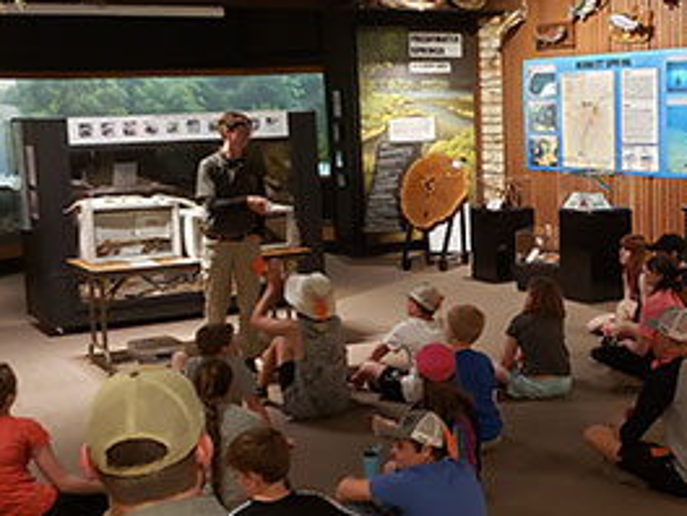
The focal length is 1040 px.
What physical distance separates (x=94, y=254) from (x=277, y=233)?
138 centimetres

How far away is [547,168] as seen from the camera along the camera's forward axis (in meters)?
11.5

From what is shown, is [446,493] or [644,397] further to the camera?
[644,397]

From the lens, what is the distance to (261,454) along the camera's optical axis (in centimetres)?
329

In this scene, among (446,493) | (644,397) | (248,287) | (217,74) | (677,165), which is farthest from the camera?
(217,74)

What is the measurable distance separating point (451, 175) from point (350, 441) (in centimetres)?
605

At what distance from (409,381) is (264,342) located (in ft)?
6.48

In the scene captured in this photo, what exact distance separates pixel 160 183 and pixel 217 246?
245 cm

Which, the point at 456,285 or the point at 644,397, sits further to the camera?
the point at 456,285

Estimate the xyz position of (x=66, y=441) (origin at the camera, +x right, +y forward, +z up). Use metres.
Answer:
(-1.51, 6.13, -1.02)

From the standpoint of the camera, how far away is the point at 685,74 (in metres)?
9.57

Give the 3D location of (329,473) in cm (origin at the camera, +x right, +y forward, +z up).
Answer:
(-6, 527, -106)

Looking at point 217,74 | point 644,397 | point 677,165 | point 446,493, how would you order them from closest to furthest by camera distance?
point 446,493 < point 644,397 < point 677,165 < point 217,74

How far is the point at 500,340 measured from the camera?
7.92m

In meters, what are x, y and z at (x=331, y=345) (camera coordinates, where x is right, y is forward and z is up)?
(-0.06, 6.17, -0.51)

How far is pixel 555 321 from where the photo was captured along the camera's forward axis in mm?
6197

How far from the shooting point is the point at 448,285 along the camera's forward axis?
33.6 feet

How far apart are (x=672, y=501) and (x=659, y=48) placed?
6.38 metres

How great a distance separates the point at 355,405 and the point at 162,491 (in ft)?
15.5

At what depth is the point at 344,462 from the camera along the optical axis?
5.41m

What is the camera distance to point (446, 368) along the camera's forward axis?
16.1 ft

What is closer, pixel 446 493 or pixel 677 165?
pixel 446 493

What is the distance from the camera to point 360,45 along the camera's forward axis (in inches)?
477
